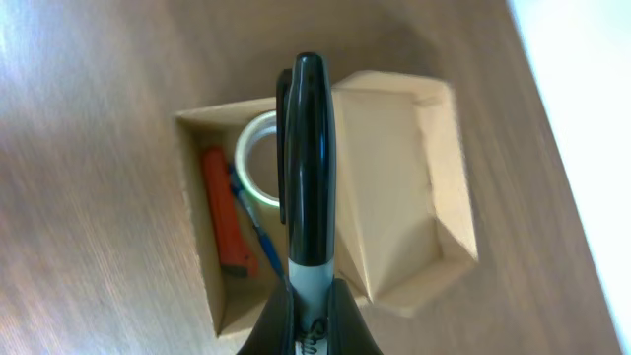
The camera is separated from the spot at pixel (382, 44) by 40.9 cm.
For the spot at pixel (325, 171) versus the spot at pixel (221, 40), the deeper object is the spot at pixel (221, 40).
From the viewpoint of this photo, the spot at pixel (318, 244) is 7.9 cm away.
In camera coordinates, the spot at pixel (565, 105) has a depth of 41.0 cm.
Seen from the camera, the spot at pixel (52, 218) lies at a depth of 33.7 cm.
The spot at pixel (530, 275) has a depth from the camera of 42.8 cm.
